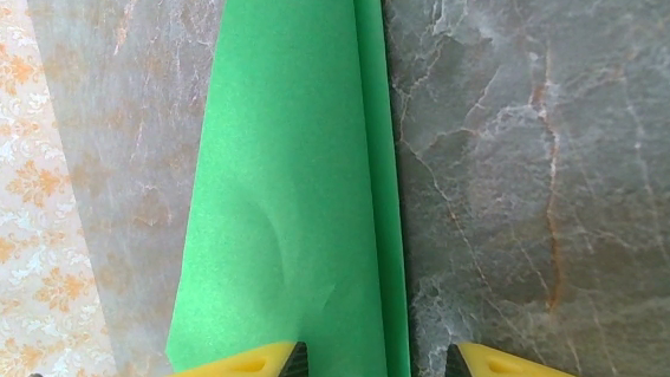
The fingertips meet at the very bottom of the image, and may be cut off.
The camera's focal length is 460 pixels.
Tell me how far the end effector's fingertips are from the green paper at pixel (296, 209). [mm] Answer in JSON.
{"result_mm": 35}
